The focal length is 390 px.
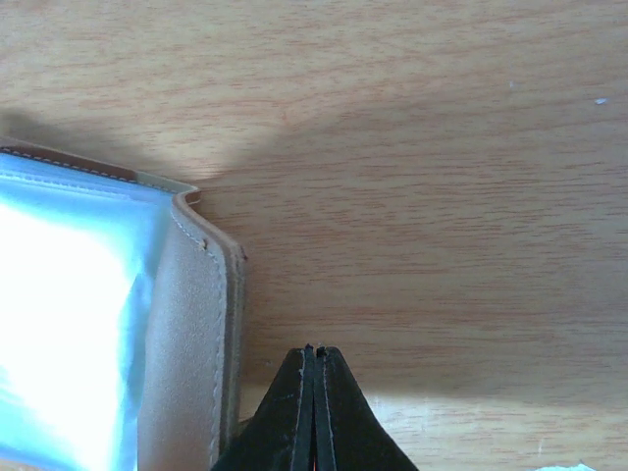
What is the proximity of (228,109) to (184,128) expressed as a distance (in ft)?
0.051

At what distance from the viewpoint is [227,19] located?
0.392 ft

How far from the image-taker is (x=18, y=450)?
12.6 centimetres

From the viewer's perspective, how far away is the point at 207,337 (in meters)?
0.111

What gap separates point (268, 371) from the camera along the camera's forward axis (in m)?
0.125

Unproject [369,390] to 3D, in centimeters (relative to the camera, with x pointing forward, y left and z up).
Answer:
(12.1, -1.8, -4.9)

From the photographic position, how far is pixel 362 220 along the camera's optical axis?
0.118 meters

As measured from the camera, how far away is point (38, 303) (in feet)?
0.372

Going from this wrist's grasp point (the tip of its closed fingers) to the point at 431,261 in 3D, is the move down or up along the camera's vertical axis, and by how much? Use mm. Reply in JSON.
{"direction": "up", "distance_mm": 25}

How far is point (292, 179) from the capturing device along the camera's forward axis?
120mm

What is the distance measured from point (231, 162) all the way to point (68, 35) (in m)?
0.071

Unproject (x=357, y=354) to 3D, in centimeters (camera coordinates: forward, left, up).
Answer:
(12.1, -1.5, -3.8)

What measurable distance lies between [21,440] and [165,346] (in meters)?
0.061

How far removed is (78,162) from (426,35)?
0.118 meters

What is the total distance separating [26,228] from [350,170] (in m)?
0.095

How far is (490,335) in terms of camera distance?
0.377ft

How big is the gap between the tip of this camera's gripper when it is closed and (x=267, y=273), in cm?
3.8

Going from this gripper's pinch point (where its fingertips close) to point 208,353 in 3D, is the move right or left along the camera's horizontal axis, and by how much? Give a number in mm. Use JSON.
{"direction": "left", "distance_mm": 30}

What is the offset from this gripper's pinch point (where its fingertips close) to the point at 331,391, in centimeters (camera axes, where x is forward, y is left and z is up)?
(-2.6, -0.3, 0.5)

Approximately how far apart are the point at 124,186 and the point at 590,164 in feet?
0.448

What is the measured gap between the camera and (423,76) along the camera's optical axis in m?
0.113

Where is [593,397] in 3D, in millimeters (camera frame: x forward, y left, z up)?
(112, -83, -49)
